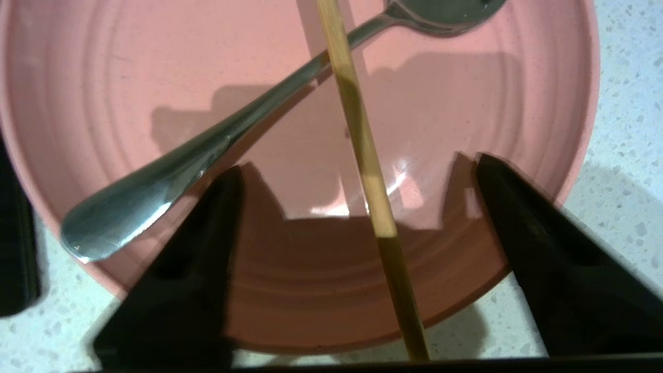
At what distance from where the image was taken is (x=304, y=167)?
133mm

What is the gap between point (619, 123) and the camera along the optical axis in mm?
142

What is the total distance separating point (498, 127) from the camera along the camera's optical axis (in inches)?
5.27

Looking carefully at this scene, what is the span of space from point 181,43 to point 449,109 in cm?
11.0

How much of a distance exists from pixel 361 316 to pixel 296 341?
0.97 inches

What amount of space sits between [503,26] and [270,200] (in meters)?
0.12

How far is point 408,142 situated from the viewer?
0.442 feet

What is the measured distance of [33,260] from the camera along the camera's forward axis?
0.13 m

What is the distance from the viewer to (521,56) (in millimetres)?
131

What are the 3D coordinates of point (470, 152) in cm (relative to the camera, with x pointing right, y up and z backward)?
(5.6, 1.6, -13.4)

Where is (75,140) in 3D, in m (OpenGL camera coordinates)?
(-0.093, 0.019, -0.122)

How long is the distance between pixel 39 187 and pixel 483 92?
162mm

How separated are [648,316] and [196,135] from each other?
0.470 ft

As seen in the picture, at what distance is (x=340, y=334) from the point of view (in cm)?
11.6

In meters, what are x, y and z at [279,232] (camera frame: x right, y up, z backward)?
(-0.020, -0.016, -0.131)

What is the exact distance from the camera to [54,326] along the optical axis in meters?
0.13

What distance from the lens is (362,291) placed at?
0.416 feet

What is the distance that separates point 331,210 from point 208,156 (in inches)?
1.95
